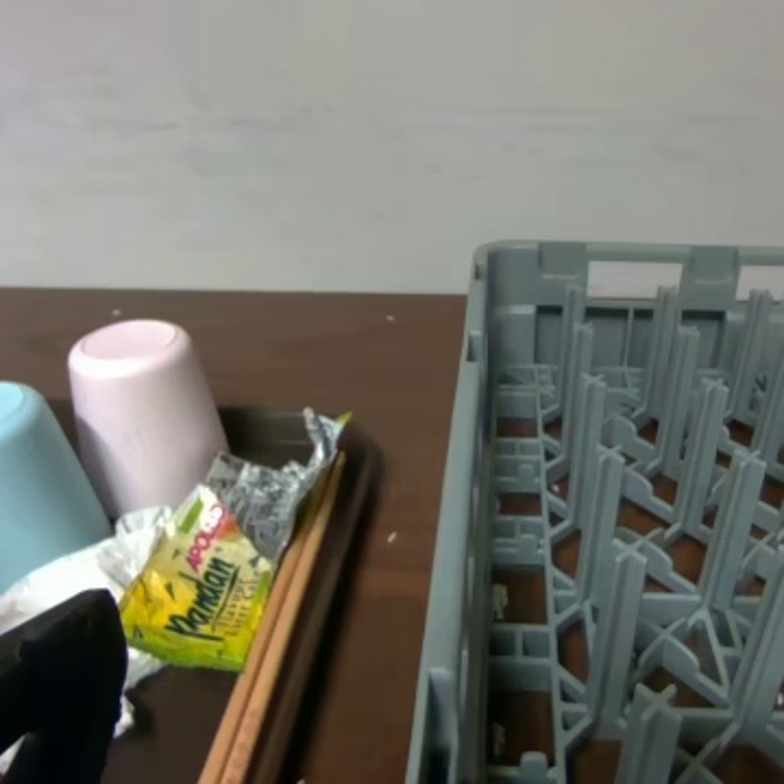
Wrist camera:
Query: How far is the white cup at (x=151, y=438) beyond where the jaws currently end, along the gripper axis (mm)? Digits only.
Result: 223
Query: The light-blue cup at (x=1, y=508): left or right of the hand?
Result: left
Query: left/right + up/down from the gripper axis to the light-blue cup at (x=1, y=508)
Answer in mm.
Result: left by 195, then down by 90
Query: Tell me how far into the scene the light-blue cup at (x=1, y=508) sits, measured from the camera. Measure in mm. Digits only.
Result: 282
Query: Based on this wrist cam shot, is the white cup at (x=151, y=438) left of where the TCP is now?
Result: Yes
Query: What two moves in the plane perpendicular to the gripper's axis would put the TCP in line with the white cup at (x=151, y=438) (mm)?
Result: left by 159, then down by 90
